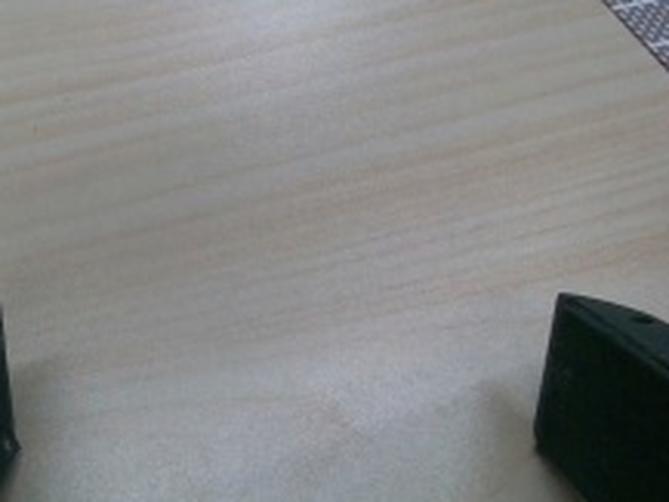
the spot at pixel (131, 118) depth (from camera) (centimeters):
12.9
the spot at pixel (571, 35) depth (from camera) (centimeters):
16.1
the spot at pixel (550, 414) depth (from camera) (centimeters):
10.4
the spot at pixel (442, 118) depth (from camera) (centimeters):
14.2
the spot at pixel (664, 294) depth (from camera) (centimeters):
12.7
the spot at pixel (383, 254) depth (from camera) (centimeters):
12.2
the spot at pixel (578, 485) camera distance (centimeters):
10.0
